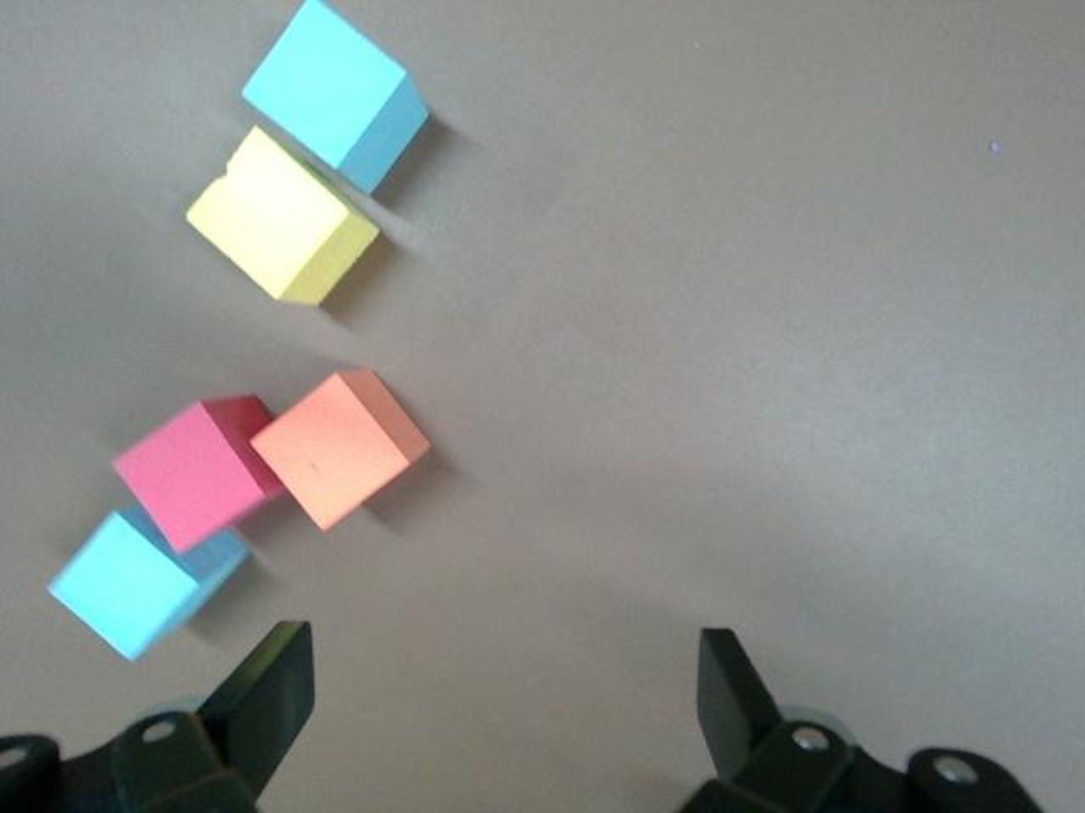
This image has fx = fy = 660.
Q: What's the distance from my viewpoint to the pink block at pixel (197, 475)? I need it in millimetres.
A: The depth is 346 millimetres.
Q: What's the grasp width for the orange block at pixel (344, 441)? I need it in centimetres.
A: Best guess: 7.5 centimetres.
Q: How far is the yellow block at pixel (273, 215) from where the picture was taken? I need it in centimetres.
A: About 32.9 centimetres from the camera.
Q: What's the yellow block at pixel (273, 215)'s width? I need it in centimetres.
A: Around 7.7 centimetres across.
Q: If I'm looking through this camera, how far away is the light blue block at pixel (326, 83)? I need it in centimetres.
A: Maybe 32.0 centimetres.
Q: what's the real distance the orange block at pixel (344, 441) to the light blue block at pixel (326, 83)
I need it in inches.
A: Straight line: 7.0 inches.
